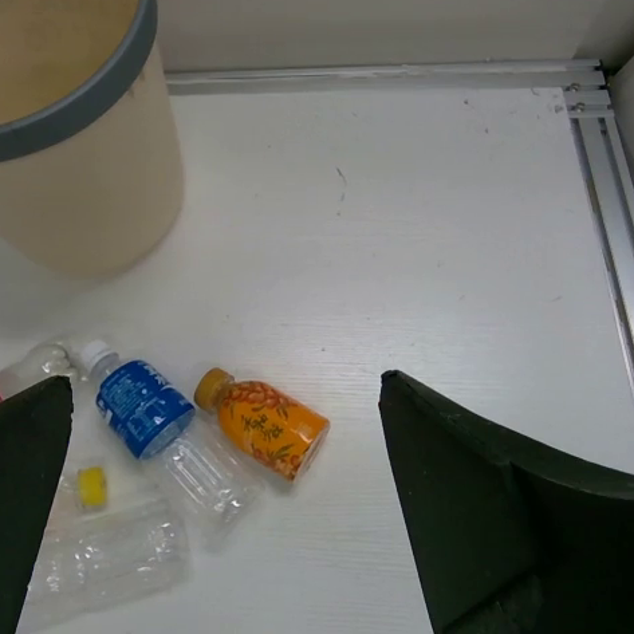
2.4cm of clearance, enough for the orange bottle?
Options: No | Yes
No
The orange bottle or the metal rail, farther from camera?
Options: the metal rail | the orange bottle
the metal rail
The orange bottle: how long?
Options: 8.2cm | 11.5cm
11.5cm
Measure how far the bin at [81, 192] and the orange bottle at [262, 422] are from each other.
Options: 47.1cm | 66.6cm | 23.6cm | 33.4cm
23.6cm
